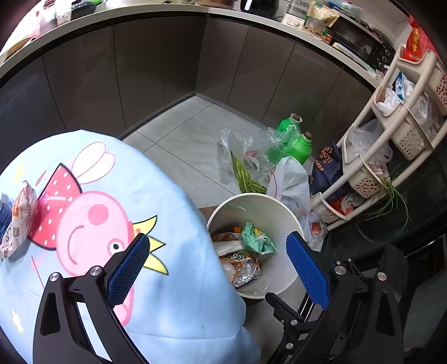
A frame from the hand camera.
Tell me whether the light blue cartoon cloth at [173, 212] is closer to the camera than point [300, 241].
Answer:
Nope.
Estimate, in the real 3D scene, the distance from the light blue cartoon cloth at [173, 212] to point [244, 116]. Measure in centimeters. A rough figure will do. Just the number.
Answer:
122
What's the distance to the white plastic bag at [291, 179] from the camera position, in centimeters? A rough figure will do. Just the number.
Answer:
75
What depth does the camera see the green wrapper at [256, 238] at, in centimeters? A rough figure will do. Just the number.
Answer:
38
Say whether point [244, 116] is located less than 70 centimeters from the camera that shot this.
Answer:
Nope.
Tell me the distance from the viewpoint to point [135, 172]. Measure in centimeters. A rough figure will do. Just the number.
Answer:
20
